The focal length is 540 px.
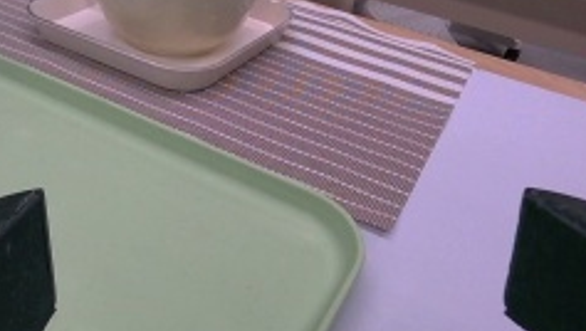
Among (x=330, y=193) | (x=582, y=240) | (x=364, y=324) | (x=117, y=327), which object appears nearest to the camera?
(x=582, y=240)

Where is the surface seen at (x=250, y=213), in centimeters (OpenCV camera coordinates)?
(-1.9, 2.2, 24.0)

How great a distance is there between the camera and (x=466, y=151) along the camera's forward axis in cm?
32.1

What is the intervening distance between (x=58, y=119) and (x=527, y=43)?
1450 millimetres

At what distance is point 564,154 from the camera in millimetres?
338

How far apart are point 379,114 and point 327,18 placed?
6.18 inches

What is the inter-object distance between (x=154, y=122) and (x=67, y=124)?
47 mm

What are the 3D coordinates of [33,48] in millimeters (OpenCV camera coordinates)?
(-170, -77, 337)

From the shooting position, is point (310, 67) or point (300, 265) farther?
point (310, 67)

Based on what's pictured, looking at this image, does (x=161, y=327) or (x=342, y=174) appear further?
(x=342, y=174)

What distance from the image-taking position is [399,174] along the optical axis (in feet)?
0.950

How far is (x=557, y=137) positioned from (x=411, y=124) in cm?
9.4

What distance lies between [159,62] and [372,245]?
0.600 ft

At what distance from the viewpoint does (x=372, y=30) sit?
467 mm

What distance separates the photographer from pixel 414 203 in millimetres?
272

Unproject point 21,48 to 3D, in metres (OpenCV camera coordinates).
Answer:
(-0.177, -0.077, 0.334)

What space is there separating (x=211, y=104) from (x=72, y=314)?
0.164m

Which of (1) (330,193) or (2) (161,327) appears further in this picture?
(1) (330,193)

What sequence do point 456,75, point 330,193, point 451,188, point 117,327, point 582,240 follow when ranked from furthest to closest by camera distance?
point 456,75 > point 451,188 > point 330,193 > point 117,327 > point 582,240

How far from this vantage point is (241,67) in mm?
361

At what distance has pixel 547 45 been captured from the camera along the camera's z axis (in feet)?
4.561

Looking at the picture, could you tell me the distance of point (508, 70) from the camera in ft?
1.596

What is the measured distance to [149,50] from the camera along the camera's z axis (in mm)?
340
